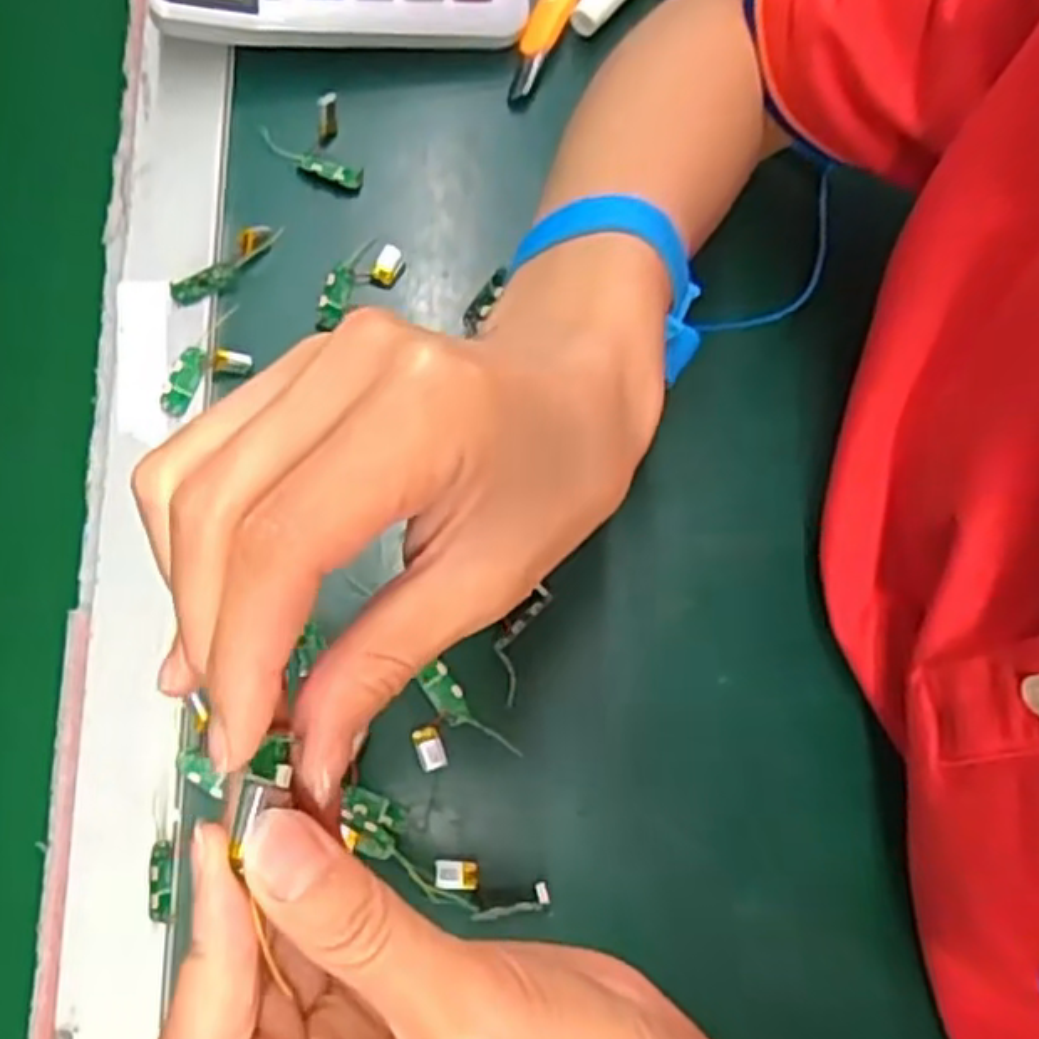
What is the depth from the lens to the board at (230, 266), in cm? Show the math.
Opposite edges: (178, 304), (275, 230)
True size across the view ≈ 5.0 cm
Size in the image = √((275 - 178)² + (304 - 230)²) = 122 px
Focal length ≈ 1040 px
Depth = focal length × true size / size in the image = 1040 × 5.0 / 122 = 42.6 cm
